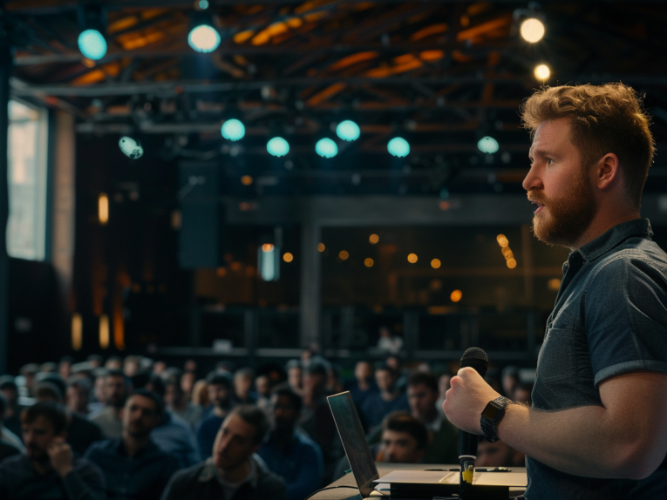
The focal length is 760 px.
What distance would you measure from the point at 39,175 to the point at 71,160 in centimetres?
51

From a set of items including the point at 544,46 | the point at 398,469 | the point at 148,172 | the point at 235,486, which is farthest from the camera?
the point at 148,172

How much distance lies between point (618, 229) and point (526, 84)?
8.51 meters

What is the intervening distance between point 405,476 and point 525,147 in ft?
40.4

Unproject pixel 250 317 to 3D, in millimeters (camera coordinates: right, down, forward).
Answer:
(-1399, 1142, 12921)

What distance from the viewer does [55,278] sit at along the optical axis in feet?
37.0

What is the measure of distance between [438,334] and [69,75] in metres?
7.10

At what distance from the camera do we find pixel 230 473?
3.68 metres

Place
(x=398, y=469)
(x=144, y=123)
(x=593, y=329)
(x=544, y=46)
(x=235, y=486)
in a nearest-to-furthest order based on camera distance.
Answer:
(x=593, y=329) < (x=398, y=469) < (x=235, y=486) < (x=544, y=46) < (x=144, y=123)

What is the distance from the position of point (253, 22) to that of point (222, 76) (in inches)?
109

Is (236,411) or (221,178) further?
(221,178)

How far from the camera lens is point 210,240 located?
36.7 feet

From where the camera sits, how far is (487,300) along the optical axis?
676 inches

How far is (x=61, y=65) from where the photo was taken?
10.1 m

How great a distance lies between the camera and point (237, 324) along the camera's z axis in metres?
14.2

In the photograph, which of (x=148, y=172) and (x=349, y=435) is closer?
(x=349, y=435)

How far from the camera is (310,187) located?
14.7 metres

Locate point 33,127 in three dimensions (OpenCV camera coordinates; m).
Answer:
(-4.40, -1.80, 11.23)

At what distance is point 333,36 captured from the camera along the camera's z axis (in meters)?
7.95

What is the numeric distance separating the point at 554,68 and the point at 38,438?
5430mm

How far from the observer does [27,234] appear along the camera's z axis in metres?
11.1

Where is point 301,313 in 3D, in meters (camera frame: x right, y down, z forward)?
(-0.57, 1.11, 13.46)

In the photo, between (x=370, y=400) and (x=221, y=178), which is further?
(x=221, y=178)
